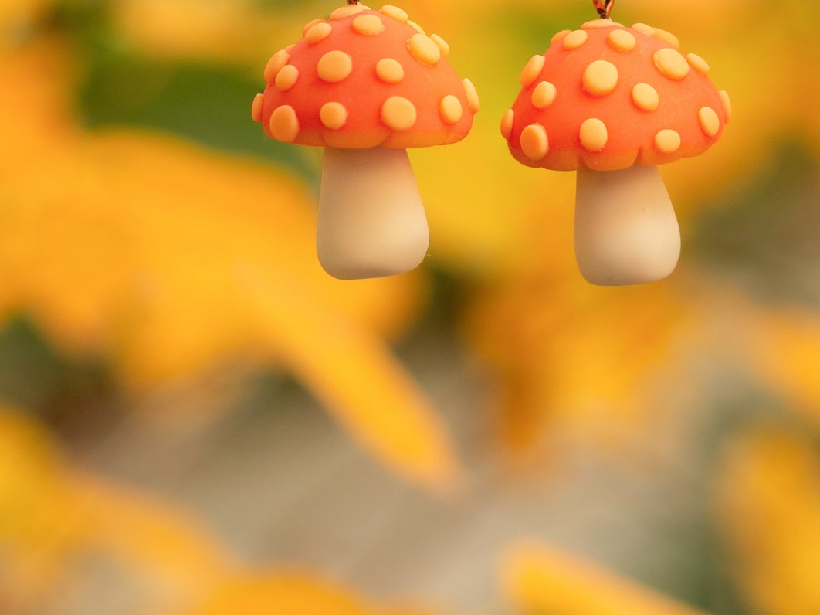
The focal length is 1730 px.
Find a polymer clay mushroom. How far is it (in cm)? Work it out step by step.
Location: (366, 128)
Edge pixels: (360, 4), (375, 273)
Size in pixels = √((375 − 360)² + (273 − 4)²) = 269 px
True size ≈ 3.3 cm
Depth = focal length × true size ÷ size in pixels = 1730 × 3.3 ÷ 269 = 21.2 cm
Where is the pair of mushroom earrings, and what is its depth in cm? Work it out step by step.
Location: (547, 124)
Edge pixels: (255, 104), (721, 134)
Size in pixels = √((721 − 255)² + (134 − 104)²) = 467 px
True size ≈ 5.7 cm
Depth = focal length × true size ÷ size in pixels = 1730 × 5.7 ÷ 467 = 21.1 cm
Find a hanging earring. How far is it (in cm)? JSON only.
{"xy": [615, 120], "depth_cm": 20.8}
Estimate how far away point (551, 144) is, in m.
0.21
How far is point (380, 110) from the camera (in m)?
0.20
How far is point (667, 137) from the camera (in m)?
0.21
